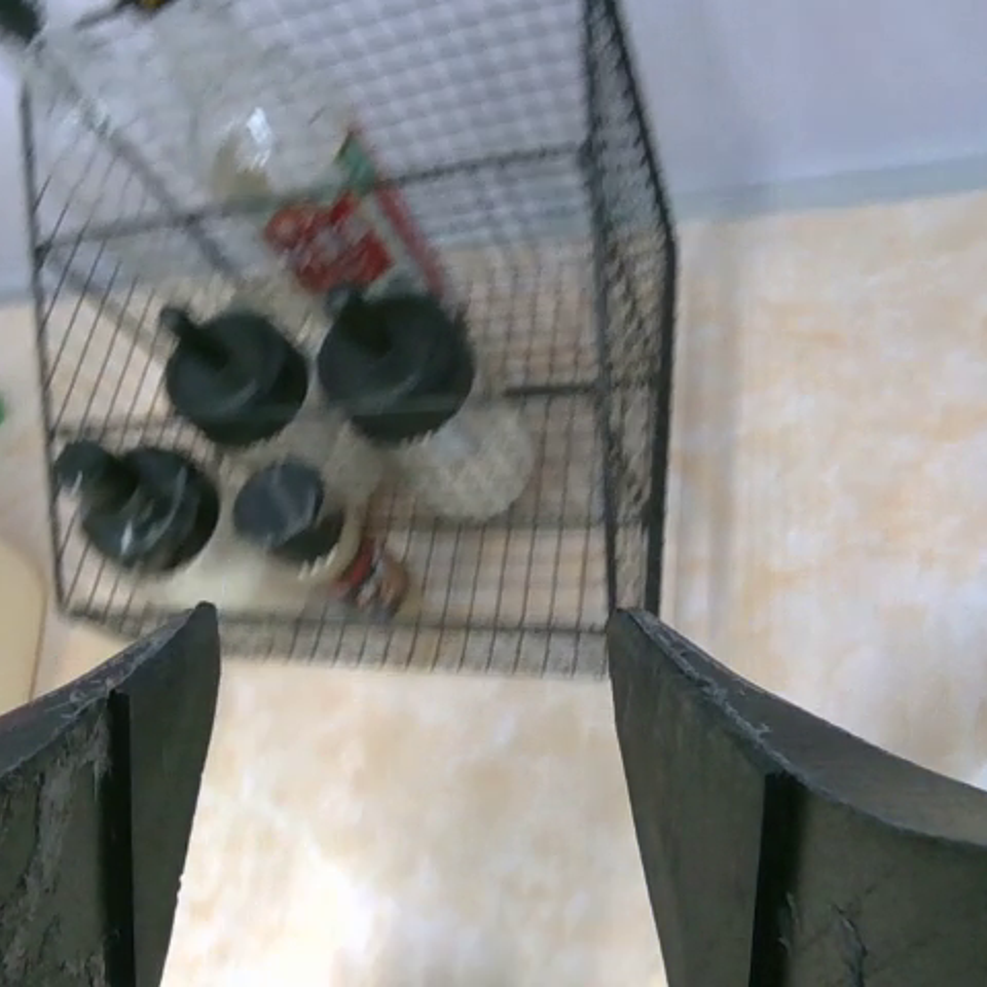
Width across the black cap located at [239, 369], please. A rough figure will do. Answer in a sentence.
I'd say 61 millimeters.
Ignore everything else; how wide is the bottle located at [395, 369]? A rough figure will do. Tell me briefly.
Maybe 53 millimeters.
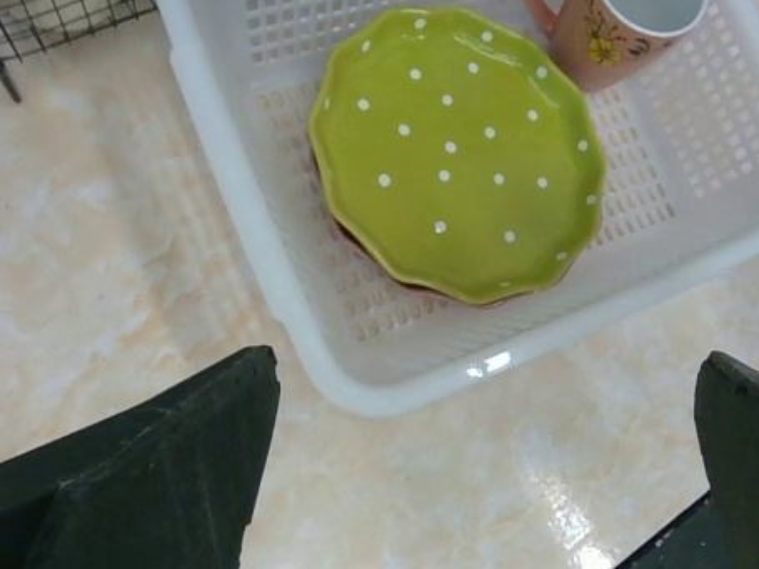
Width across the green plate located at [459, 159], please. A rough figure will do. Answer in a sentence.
I'd say 195 millimeters.
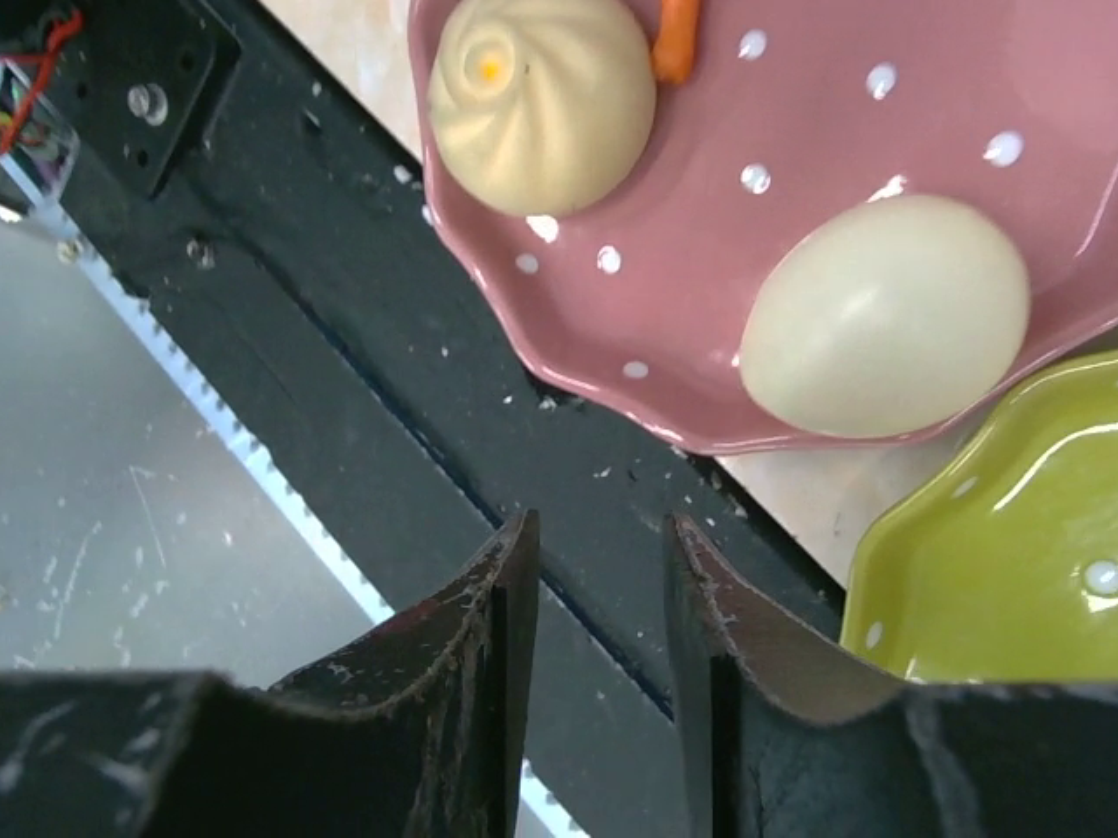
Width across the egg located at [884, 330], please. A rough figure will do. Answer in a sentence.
I'd say 55 millimeters.
